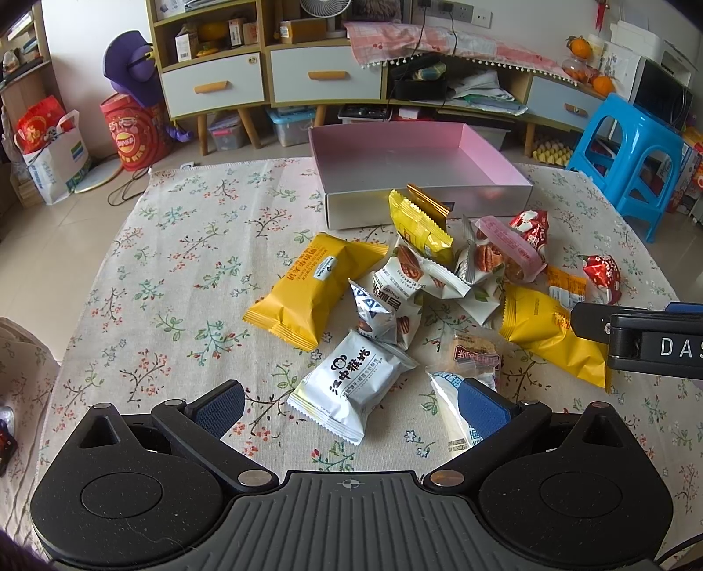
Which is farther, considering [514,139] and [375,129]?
[514,139]

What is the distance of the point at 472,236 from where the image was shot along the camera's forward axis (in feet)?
0.833

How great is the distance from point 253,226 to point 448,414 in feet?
0.911

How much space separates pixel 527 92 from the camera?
0.895 metres

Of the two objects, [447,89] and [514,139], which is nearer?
[447,89]

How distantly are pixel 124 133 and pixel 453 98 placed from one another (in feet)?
4.159

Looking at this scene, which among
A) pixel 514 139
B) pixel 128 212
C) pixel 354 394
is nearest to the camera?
pixel 354 394

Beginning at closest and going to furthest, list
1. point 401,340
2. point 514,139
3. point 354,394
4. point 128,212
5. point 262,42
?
point 354,394 < point 401,340 < point 262,42 < point 128,212 < point 514,139

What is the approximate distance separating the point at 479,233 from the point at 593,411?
8.21 inches

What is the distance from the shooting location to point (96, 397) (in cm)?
22.1

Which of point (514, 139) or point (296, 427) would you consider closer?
point (296, 427)

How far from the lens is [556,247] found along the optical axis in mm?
340

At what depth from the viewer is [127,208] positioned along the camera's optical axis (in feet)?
3.078

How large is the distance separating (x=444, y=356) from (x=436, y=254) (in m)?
0.079

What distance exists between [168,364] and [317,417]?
0.458 ft

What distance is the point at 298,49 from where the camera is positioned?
0.795 metres

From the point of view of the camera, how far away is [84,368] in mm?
238

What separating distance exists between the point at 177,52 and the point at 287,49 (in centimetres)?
39.6

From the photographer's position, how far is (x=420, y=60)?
0.827m

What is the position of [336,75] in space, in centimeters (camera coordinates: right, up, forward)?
(-5.2, 74.0, 87.8)

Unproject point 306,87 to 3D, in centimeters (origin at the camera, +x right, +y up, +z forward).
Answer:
(-15.5, 71.6, 91.0)

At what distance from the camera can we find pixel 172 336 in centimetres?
26.5

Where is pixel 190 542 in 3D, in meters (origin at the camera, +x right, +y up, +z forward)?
(-0.027, -0.039, 0.038)
